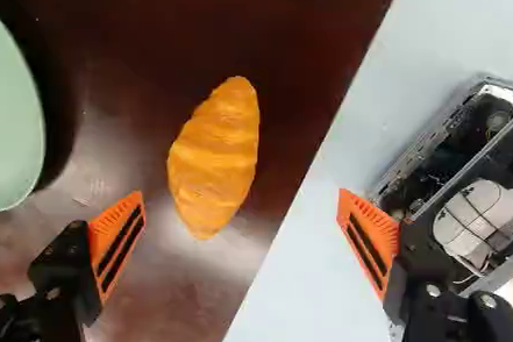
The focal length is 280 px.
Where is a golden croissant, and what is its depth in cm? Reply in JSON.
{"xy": [212, 158], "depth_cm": 19.3}
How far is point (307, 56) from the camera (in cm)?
19.6
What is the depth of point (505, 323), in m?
0.093
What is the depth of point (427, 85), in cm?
84.3
